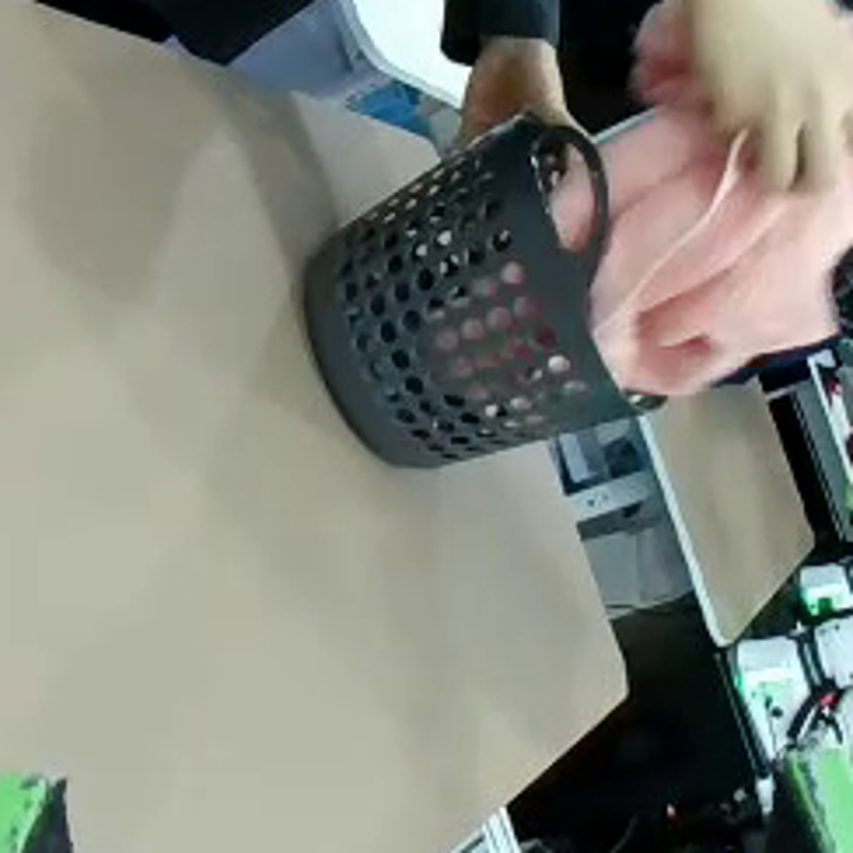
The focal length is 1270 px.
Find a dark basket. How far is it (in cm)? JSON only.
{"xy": [449, 316], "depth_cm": 83.3}
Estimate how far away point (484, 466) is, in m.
1.093
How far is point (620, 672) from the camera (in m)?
1.220
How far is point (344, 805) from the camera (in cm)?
73.8
